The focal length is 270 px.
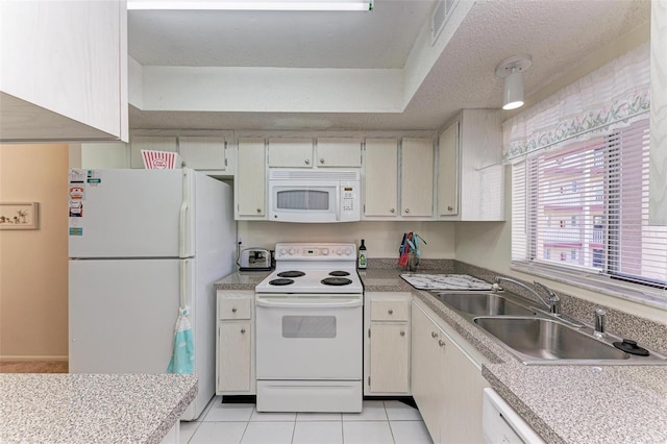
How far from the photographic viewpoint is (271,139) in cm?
233

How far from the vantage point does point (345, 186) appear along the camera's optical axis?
226 centimetres

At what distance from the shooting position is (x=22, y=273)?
253 centimetres

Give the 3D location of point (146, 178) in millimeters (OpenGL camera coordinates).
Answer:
(-1161, 268, -1694)

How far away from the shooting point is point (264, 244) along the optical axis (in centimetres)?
261

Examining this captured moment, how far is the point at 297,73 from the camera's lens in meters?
1.93

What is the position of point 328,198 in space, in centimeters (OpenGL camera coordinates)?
(-4, 19, -227)

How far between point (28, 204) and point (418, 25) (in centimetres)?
353

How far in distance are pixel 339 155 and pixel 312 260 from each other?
3.14 ft

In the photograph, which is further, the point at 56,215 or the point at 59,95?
the point at 56,215

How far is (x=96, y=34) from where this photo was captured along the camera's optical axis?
0.54 meters

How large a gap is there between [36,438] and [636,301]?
1.81 metres

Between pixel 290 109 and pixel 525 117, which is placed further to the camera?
pixel 290 109

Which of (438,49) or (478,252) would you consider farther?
(478,252)

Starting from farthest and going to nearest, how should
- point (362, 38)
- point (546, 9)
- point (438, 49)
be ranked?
point (362, 38) → point (438, 49) → point (546, 9)

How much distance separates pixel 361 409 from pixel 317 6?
2.44 m

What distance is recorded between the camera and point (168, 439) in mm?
655

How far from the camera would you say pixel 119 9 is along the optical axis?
60 centimetres

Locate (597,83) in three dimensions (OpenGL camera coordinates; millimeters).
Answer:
(1161, 607, -1199)

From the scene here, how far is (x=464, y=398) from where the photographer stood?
117 centimetres

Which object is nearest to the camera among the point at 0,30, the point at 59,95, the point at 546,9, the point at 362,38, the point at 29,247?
the point at 0,30

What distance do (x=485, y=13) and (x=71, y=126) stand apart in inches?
53.2

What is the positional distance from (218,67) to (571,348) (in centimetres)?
258
